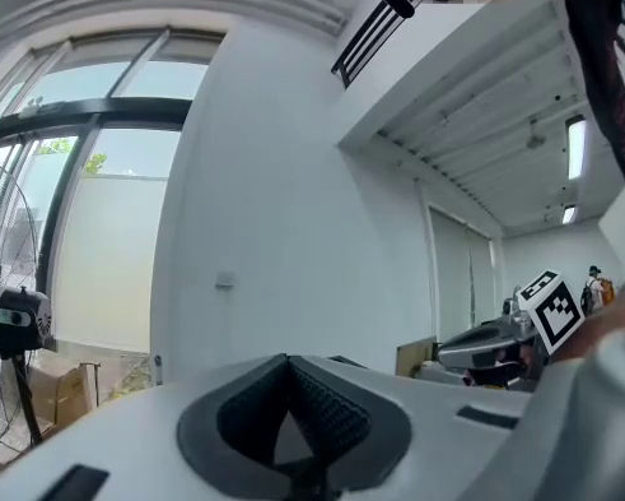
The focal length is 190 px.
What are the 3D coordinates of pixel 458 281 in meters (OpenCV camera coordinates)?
(2.137, 0.410, 2.493)

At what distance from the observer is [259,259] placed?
1.04m

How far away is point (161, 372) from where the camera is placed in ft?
1.34

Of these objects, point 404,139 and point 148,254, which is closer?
point 148,254

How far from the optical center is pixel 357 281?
1347mm

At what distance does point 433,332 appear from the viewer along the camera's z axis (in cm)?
171.8

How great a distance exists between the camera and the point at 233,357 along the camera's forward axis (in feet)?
2.84

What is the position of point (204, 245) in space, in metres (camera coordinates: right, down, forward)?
(-0.563, -0.032, 0.908)

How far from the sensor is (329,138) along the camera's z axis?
4.953 ft

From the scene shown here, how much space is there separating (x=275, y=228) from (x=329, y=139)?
0.95 m

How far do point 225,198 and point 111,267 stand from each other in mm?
913

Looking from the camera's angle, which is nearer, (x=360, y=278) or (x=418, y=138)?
(x=360, y=278)

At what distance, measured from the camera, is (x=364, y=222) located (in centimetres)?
149.3

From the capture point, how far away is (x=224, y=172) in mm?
1034

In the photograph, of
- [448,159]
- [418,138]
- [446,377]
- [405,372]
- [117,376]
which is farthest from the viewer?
[448,159]

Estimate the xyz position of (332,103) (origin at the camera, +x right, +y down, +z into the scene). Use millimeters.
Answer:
(236, -1431, 1662)

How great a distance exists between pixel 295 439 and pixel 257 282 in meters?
0.79

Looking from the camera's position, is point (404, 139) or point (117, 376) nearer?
point (117, 376)

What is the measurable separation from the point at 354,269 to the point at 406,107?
1435 millimetres

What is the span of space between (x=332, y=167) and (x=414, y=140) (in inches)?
41.94

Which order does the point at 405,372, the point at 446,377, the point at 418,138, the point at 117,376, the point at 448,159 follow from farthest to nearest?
the point at 448,159 > the point at 418,138 > the point at 405,372 > the point at 446,377 > the point at 117,376

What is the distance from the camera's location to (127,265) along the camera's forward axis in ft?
2.97

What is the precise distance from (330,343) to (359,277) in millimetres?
501
